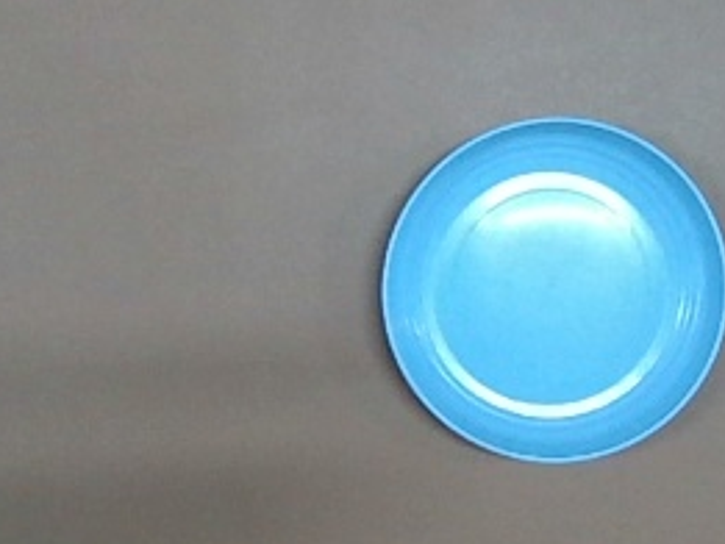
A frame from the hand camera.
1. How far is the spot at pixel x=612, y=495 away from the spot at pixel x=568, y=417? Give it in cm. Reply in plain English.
Looks like 5.7 centimeters.
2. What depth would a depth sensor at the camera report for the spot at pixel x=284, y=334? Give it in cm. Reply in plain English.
The spot at pixel x=284, y=334 sits about 64.0 centimeters away.
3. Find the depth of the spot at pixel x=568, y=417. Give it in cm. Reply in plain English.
The depth is 62.8 centimeters.
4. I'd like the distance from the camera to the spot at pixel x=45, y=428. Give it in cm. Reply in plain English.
The camera is 64.7 centimeters from the spot at pixel x=45, y=428.
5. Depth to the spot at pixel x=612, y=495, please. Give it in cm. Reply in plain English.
Around 63.9 centimeters.
